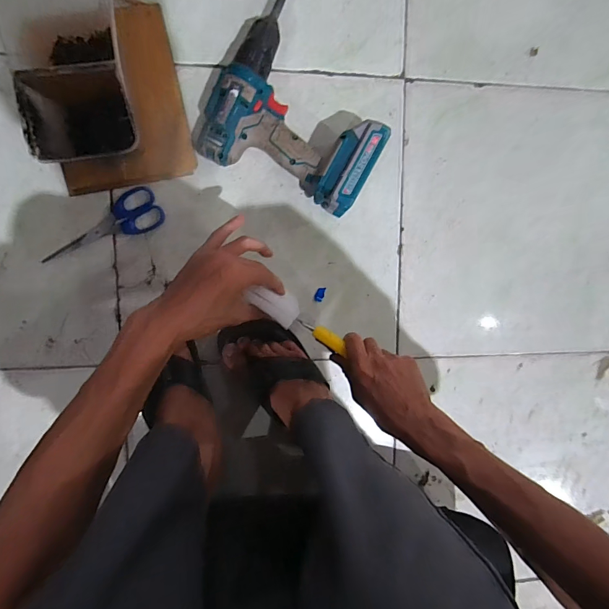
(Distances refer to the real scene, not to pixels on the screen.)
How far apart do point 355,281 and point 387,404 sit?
0.20m

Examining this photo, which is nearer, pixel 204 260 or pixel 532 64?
pixel 204 260

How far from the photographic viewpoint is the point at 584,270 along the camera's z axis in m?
0.58

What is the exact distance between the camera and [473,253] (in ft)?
1.80

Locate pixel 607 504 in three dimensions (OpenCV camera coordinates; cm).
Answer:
(52.4, 34.5, 62.3)

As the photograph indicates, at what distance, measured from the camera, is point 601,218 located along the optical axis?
0.56 metres

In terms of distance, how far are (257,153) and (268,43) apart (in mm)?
127

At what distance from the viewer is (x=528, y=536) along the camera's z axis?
32.6 cm

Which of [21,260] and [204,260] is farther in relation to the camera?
[21,260]

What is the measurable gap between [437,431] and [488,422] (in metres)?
0.26

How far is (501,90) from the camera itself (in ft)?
1.69

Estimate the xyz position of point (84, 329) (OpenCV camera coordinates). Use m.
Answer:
(-0.302, 0.034, 0.495)

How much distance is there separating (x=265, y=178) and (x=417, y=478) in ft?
1.69

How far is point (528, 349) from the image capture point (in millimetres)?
582

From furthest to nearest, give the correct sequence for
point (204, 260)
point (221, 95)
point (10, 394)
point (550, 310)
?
point (550, 310), point (10, 394), point (221, 95), point (204, 260)

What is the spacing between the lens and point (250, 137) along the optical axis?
448 millimetres

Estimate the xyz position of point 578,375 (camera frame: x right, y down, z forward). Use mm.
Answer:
(453, 117, 596)

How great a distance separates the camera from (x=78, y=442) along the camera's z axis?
289 millimetres

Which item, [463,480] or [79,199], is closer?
[463,480]

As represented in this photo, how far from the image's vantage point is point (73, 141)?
0.42m

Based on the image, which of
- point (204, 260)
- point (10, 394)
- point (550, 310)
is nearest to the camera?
point (204, 260)

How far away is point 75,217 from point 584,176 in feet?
2.40

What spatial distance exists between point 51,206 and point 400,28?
0.53m
